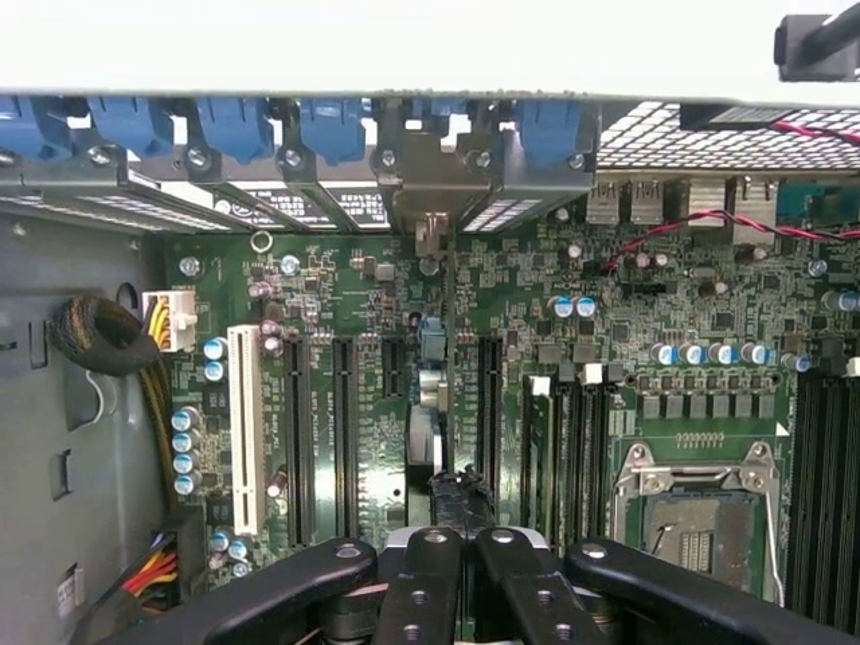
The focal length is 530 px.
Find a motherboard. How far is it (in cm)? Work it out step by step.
Pixel: (610, 376)
Opposite edges: (172, 377), (797, 396)
Size in the image = √((797 − 172)² + (396 − 377)²) = 625 px
Real size ≈ 27.4 cm
Distance = focal length × real size / size in the image = 530 × 27.4 / 625 = 23.2 cm
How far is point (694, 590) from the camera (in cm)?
8.0
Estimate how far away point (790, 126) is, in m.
0.114
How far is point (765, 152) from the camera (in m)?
0.166
